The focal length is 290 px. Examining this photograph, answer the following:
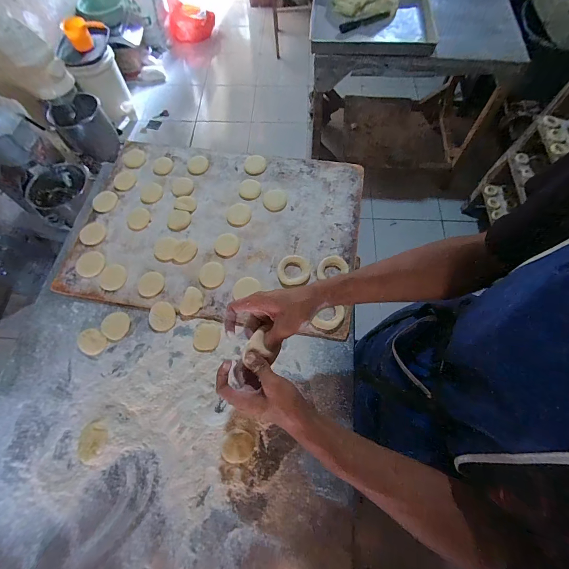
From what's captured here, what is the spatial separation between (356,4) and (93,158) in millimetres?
1564

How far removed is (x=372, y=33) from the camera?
4.054 ft

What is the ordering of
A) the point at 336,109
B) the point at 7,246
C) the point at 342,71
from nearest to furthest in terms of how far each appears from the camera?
the point at 342,71, the point at 7,246, the point at 336,109

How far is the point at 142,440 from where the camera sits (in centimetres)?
48.6

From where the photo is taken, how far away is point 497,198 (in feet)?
4.567

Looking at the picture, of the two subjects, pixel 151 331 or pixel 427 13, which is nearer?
pixel 151 331

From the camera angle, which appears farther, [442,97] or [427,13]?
[442,97]

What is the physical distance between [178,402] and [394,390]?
0.360 meters

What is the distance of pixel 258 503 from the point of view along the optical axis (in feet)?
1.473

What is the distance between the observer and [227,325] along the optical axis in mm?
407

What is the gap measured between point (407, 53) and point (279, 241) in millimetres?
1086

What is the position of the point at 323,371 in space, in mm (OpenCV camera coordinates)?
(68, 154, 518)

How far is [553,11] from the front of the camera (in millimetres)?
1157

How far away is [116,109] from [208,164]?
202.6 centimetres

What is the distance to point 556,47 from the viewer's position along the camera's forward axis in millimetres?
1172

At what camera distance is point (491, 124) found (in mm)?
1432

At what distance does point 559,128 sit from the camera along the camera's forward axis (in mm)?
1138

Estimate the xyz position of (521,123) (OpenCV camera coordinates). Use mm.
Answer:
(1136, -774, 1406)

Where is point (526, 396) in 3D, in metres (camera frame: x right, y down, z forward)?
(0.195, 0.091, 0.236)

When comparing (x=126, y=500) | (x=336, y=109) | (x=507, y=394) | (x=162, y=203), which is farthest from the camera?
(x=336, y=109)

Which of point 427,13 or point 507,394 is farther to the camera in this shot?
point 427,13

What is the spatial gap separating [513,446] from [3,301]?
209.6 cm

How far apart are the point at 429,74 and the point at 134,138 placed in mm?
1857
